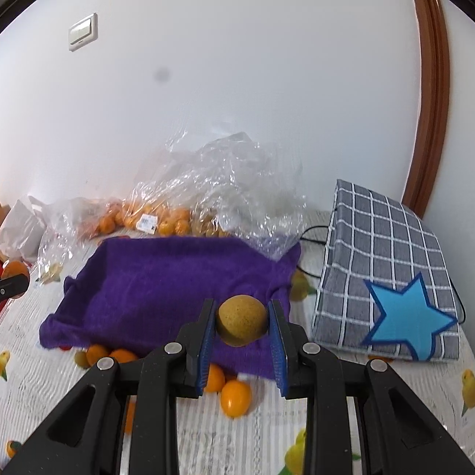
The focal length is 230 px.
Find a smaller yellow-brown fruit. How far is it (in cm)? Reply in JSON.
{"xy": [242, 319], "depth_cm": 10.9}
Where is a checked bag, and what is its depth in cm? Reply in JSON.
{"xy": [384, 255], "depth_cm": 31.8}
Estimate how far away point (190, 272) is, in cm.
35.9
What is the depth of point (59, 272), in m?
0.361
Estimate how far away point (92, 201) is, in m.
0.462
